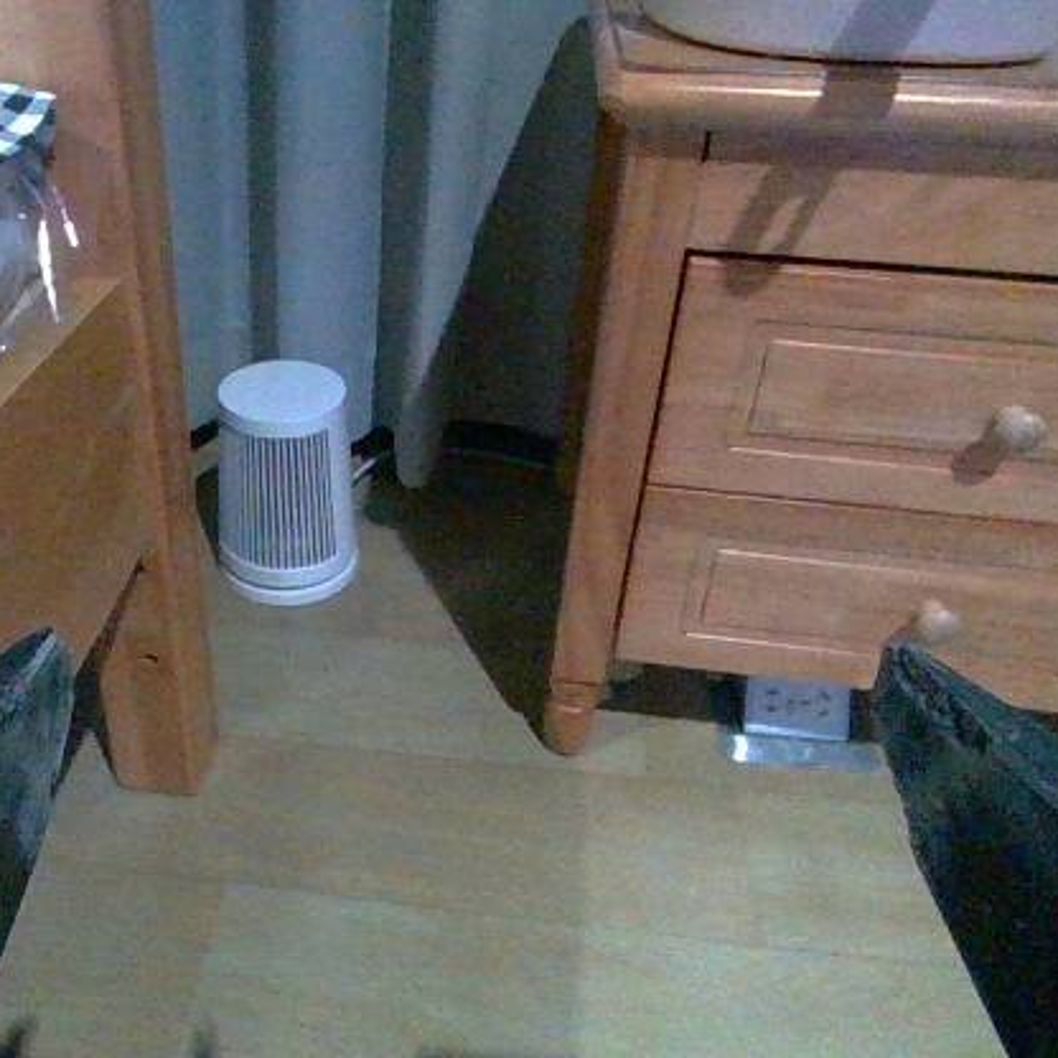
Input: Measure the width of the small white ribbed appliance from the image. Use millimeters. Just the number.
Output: 115
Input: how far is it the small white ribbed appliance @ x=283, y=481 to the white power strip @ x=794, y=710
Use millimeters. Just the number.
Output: 445
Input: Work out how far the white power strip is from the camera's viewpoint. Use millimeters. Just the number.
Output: 761
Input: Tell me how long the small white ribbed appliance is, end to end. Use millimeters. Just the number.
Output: 223
